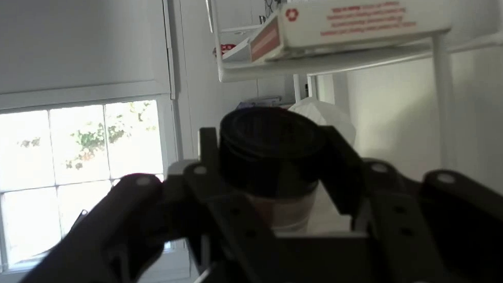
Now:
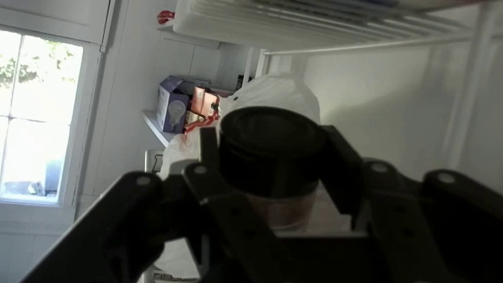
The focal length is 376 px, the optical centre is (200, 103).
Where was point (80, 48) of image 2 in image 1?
[153, 100]
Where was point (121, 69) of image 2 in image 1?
[194, 109]
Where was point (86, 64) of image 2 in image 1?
[162, 113]
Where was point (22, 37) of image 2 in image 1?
[103, 105]
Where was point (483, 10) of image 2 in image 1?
[434, 40]
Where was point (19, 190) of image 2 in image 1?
hidden
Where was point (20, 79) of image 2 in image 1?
[111, 139]
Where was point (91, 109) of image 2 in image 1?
[177, 153]
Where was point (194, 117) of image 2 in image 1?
hidden
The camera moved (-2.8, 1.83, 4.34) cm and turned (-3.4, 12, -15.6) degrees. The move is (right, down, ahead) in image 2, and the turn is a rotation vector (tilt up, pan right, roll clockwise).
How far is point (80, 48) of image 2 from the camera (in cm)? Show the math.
In image 1: (153, 100)
Lens distortion: small
Corrected for the turn = (153, 100) rotated by (3.4, -12, 15.6) degrees = (76, 53)
Shift in y = 53 − 48 = 5 px, too small to triangulate
Depth by eye ≈ 143.5 cm
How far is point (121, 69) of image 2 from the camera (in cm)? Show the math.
In image 1: (194, 109)
Lens distortion: small
Corrected for the turn = (194, 109) rotated by (3.4, -12, 15.6) degrees = (116, 74)
Shift in x = 116 − 121 = -5 px, too small to triangulate
Depth by eye ≈ 146.1 cm
